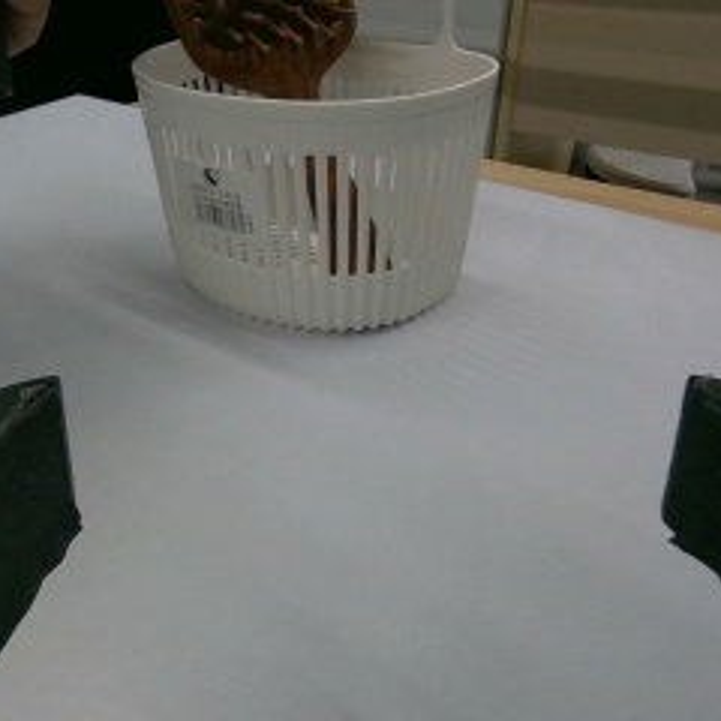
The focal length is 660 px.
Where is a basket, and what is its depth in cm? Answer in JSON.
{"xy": [322, 226], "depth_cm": 25.8}
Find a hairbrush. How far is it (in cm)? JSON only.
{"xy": [262, 37], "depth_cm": 27.8}
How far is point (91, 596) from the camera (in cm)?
18.7
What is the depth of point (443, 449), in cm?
23.1
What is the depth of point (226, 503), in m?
0.214
